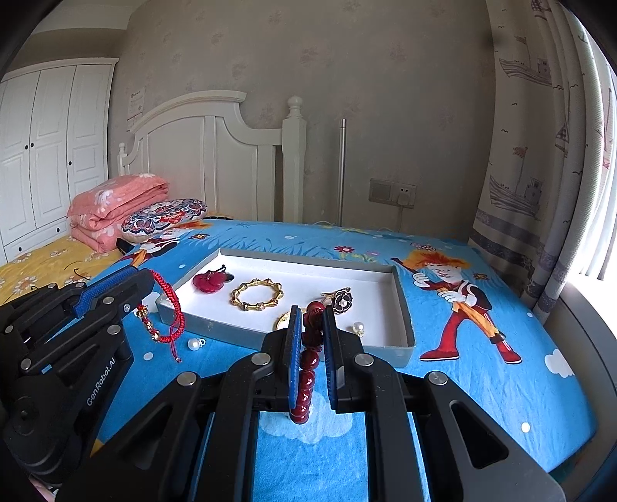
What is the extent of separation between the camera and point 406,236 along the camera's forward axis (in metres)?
0.587

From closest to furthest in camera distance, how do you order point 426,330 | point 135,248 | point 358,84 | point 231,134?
point 426,330 → point 135,248 → point 358,84 → point 231,134

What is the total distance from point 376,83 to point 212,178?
33.58 inches

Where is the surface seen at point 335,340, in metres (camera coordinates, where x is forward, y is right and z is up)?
(0.084, 0.009, -0.032)

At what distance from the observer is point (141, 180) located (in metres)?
1.001

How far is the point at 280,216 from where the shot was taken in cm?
100.3

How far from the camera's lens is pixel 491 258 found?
0.479 m

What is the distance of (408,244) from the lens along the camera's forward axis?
1.730 ft

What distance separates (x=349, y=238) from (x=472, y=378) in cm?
40.4

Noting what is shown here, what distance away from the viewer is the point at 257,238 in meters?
0.523

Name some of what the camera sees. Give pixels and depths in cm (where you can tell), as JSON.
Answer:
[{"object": "gold bamboo bangle", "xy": [257, 294]}, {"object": "loose pearl", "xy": [195, 344], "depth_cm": 22.3}, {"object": "dark red bead bracelet", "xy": [309, 367]}, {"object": "blue cartoon sheet", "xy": [482, 379], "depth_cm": 18.2}, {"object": "flower brooch", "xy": [343, 299], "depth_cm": 28.6}]

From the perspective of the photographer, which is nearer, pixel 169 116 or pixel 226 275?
pixel 226 275

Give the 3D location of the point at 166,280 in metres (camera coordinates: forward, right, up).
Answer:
(0.349, -0.243, -0.042)

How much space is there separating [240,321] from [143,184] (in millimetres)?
1187

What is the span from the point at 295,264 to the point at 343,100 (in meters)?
0.738

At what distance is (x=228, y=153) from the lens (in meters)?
0.973

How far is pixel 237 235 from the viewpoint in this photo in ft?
1.753

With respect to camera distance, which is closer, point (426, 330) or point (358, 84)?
point (426, 330)
